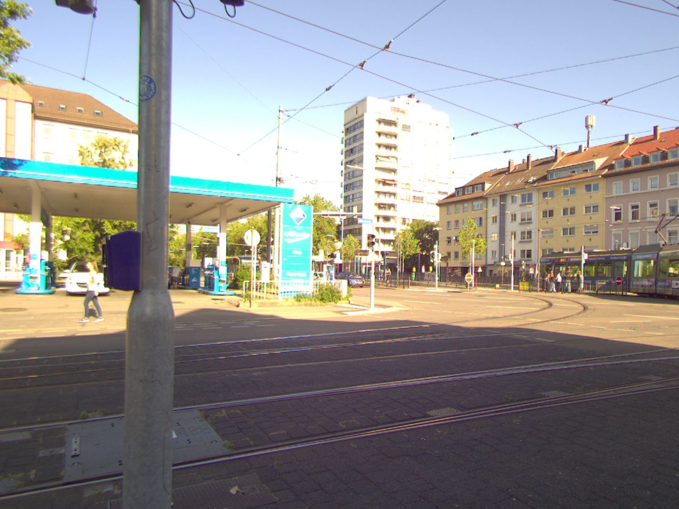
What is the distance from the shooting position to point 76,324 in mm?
12960

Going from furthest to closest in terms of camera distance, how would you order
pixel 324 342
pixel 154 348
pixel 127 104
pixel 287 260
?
pixel 287 260 → pixel 324 342 → pixel 154 348 → pixel 127 104

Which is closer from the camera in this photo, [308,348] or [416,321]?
[308,348]

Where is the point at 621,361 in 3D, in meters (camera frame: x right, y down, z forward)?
(4.38, 1.60, 7.32)

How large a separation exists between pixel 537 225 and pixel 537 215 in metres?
1.42

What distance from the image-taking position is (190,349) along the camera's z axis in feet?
26.1

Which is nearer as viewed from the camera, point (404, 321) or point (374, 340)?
point (374, 340)

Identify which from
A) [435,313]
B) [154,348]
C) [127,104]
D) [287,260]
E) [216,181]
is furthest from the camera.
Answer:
[216,181]

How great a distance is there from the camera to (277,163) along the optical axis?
3286 centimetres

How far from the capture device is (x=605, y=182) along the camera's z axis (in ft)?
203

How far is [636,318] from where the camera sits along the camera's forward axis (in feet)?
45.6

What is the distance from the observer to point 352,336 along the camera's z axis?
379 inches

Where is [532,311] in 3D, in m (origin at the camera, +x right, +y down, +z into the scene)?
(6.42, 1.84, 15.83)

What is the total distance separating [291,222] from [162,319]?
24.2 ft

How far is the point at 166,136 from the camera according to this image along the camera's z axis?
1744 millimetres

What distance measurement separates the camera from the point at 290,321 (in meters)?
13.0

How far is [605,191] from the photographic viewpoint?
6172 centimetres

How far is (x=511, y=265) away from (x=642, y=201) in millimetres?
22441

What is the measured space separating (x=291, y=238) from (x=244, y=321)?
23.3 ft

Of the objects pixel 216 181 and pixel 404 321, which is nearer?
pixel 404 321

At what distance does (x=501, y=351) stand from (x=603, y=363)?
1521 millimetres

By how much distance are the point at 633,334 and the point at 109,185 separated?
20796 millimetres

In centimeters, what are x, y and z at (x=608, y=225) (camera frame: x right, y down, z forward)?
(3462, -360, 6118)
